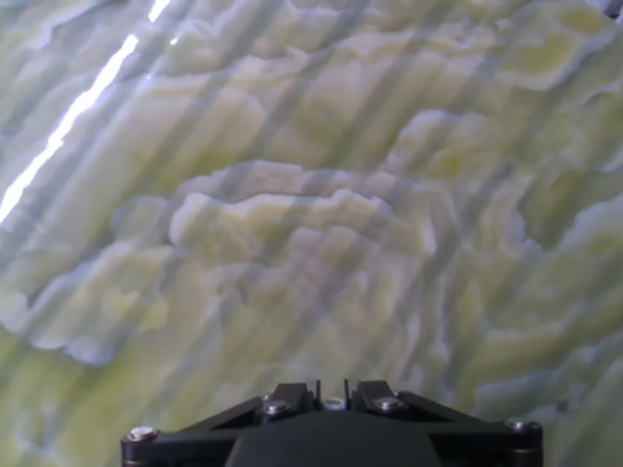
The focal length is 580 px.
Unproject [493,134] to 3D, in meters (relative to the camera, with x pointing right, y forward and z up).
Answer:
(0.096, 0.305, 0.053)

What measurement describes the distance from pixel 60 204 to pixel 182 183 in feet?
0.218

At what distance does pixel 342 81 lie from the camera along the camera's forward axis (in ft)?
1.028

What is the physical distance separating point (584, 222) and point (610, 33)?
0.102m

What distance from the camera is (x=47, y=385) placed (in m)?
0.320

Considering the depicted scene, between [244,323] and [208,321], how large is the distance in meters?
0.019

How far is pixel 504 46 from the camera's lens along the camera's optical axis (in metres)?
0.307

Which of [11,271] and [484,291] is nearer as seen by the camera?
[484,291]

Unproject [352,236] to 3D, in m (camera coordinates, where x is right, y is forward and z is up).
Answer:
(0.022, 0.309, -0.002)

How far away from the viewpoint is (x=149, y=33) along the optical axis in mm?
324

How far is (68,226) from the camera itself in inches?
12.70

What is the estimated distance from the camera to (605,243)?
0.298 meters

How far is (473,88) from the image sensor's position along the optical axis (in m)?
0.307

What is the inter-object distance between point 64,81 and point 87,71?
0.014 metres

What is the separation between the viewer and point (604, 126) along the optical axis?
30.0 cm

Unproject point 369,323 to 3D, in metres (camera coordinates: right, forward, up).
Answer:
(0.030, 0.307, -0.047)

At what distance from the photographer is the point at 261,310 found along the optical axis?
0.312 meters

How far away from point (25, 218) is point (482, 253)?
24.4cm

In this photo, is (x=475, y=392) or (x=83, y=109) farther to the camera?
(x=83, y=109)

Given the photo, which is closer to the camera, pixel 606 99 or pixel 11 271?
pixel 606 99

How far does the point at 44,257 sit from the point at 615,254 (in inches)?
11.84
